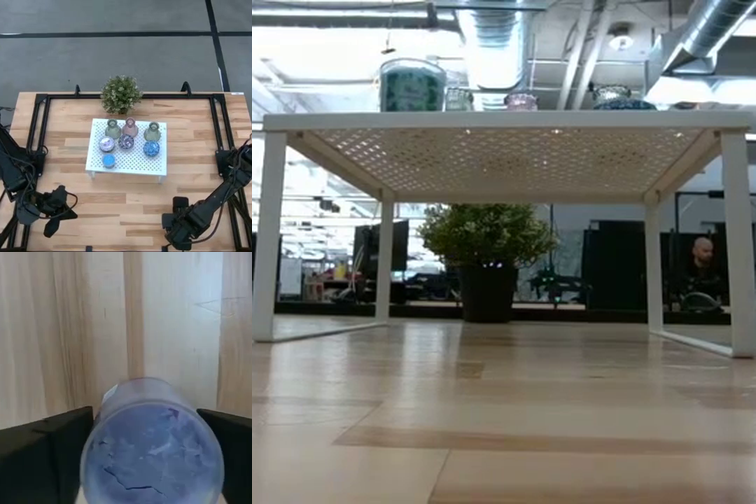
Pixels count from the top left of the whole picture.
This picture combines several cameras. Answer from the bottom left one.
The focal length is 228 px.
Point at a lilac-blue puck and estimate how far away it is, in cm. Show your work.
Pixel: (152, 444)
Edge pixels: (87, 440), (217, 440)
Span in pixels = 217 - 87 = 130 px
Real span ≈ 4.5 cm
Distance from the camera = focal length · real span / span in pixels = 228 · 4.5 / 130 = 7.9 cm
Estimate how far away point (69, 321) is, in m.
0.107
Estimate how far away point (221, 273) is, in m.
0.099
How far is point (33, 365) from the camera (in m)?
0.113
